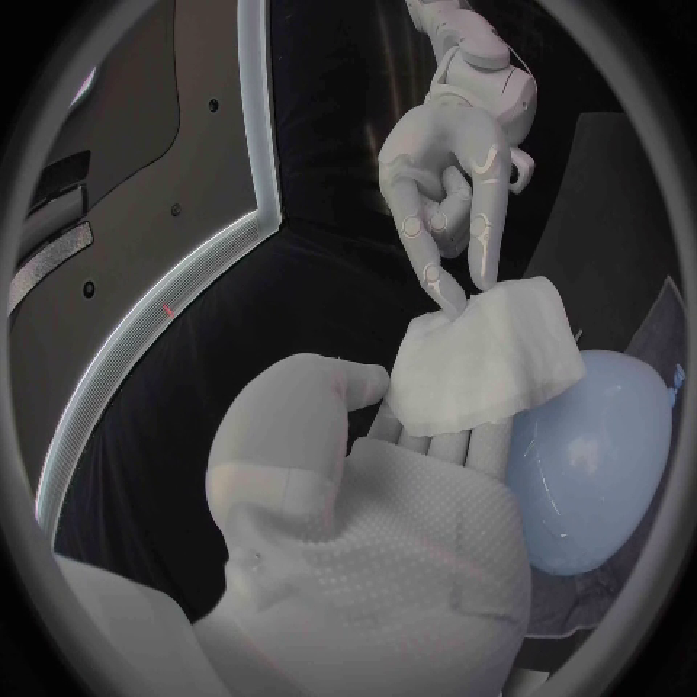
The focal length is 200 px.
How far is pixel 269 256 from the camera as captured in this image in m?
1.171

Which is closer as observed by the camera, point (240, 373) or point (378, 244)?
point (240, 373)

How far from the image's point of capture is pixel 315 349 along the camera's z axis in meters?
0.806

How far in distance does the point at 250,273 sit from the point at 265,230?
33.7cm

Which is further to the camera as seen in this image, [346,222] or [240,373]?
[346,222]

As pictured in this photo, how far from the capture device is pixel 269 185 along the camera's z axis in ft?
3.708

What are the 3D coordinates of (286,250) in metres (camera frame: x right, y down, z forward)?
(-0.414, -0.517, 1.188)

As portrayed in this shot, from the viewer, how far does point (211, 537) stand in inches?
17.98

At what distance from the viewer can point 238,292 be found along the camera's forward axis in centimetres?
102.3

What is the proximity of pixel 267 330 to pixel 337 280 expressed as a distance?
16.11 inches

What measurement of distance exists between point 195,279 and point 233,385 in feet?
2.349

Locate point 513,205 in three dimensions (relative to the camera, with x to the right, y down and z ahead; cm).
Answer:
(70.2, -50.0, 59.4)

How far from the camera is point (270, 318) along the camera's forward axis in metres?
0.915

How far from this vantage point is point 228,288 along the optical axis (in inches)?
41.30

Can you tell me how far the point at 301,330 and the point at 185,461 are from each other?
677 mm

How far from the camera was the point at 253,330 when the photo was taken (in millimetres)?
883
